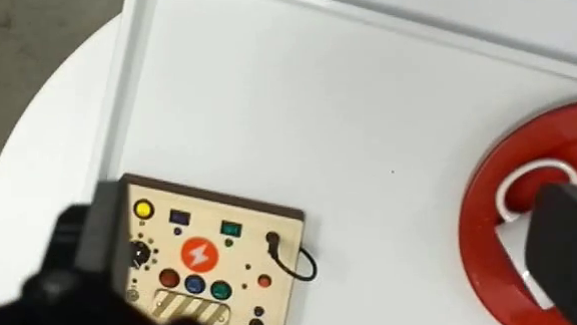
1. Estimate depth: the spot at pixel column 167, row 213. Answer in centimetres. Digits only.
75.2
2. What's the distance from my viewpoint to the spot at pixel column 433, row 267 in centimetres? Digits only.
76.9
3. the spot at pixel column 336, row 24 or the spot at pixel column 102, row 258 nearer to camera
spot at pixel column 102, row 258
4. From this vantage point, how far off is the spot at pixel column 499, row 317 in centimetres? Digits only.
74.1
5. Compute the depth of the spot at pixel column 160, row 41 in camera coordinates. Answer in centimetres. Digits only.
73.3
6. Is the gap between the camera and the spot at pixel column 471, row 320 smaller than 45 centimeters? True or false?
False.
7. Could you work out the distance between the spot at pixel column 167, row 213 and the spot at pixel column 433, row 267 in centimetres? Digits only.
27.2
